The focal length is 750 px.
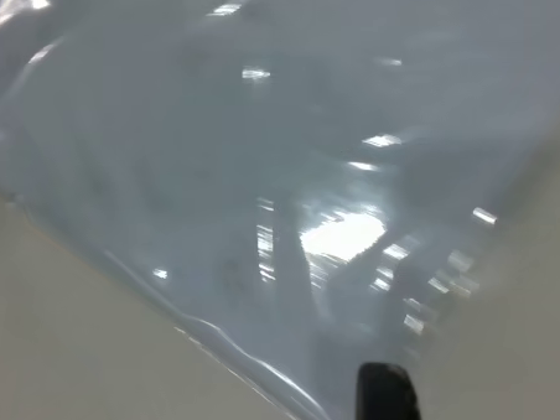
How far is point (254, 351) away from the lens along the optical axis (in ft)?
0.956

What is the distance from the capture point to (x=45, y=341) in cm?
30.3

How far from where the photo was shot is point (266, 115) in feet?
0.960

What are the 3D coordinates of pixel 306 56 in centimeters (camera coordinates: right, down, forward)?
(1.0, -5.9, 29.1)

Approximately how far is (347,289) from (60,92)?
0.139 m

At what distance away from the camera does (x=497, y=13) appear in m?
0.284

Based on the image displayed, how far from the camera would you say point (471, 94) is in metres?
0.284

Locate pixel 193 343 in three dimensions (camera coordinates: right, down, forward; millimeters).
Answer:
(-34, 53, 295)

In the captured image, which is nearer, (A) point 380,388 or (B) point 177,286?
(A) point 380,388

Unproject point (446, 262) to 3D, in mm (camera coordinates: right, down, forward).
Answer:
(62, 19, 284)

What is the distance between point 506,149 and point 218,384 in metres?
0.141

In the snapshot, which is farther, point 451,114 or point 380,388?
point 451,114

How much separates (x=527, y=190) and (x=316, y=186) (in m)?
0.077

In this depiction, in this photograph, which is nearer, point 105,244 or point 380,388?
point 380,388

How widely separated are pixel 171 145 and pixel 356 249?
0.083m

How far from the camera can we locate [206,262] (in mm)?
294

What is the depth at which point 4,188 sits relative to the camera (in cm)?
30.5

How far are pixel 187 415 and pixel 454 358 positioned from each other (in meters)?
0.104

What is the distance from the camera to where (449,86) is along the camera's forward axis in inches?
11.22

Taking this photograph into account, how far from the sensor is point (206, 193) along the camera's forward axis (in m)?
0.295

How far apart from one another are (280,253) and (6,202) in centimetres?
11.4
